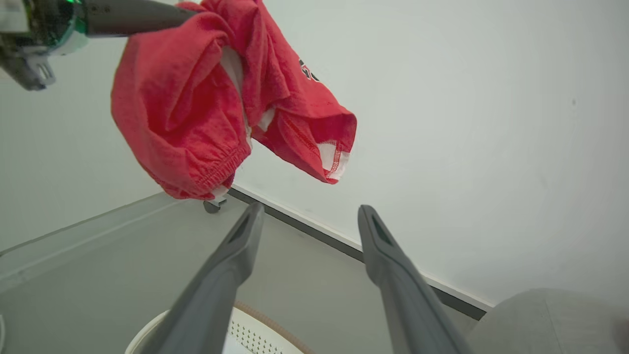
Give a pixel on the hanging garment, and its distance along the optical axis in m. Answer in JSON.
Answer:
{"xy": [196, 113], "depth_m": 0.153}

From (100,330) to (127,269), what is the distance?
0.198 meters

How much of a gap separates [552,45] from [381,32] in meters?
0.336

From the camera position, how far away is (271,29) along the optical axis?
16.3 centimetres

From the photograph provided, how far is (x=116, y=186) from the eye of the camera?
0.707 m

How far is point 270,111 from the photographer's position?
0.191m

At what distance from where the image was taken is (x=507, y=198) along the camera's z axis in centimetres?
53.8

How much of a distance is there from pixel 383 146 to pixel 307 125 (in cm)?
49.8

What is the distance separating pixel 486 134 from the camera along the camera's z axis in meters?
0.518

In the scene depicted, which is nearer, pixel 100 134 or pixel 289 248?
pixel 100 134

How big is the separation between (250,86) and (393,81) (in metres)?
0.521

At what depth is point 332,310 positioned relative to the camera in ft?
2.115

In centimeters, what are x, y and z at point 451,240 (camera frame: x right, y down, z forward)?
(36.8, 11.9, 63.9)

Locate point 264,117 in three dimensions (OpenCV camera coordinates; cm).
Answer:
(-4.0, -6.2, 19.1)

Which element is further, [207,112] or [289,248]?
[289,248]

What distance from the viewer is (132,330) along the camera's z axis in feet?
1.754

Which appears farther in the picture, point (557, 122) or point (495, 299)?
point (495, 299)

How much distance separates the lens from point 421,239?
26.89 inches
